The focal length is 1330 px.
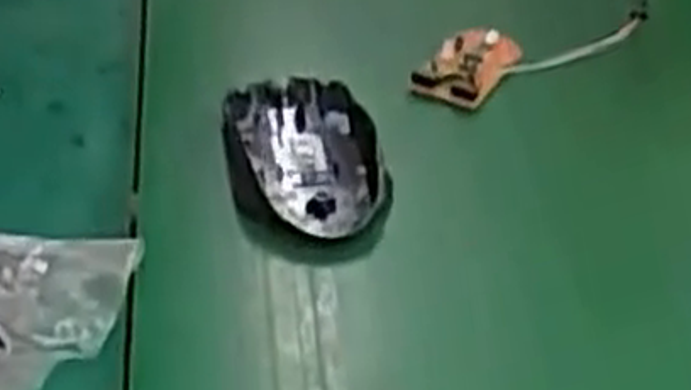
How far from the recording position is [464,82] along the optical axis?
65.0cm

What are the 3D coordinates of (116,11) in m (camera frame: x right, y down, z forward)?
(-0.116, -0.093, 0.675)

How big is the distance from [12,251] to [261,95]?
0.156 m

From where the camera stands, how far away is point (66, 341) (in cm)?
47.8

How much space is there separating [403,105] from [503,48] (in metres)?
0.073

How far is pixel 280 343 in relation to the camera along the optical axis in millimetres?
505

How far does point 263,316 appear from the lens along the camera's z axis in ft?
1.712

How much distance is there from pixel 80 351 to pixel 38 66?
0.220 m

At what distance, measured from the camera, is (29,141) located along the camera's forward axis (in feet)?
1.955

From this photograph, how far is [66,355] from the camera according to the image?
1.549 feet

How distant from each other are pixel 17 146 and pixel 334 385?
196 millimetres

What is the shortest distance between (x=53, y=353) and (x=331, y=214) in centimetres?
14.1

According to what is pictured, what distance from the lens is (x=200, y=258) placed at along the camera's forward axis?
1.821 ft

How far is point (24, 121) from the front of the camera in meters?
0.609

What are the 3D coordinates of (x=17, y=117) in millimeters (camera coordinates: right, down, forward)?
(-149, -35, 611)

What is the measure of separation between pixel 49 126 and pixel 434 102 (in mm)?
182

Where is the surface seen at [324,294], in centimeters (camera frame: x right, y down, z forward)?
(-0.8, 3.9, 52.6)

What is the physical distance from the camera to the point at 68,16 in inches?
26.62
